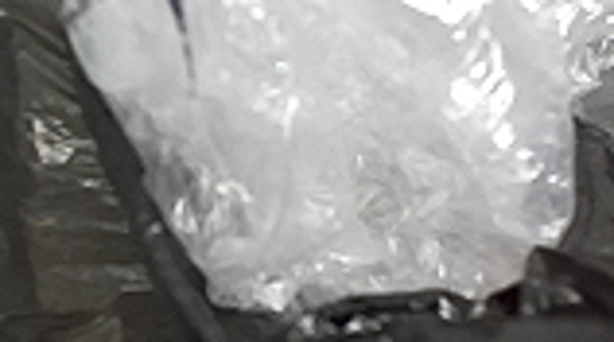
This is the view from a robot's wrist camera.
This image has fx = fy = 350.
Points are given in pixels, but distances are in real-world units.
Pixel (588, 320) lies at a distance from pixel (83, 180) of about 20 cm.
The camera is separated from pixel (592, 308) by 10 cm.
Between pixel (83, 180) and pixel (588, 320), the object deeper in the scene is pixel (83, 180).
From the lens, pixel (577, 277) is about 11 cm away.
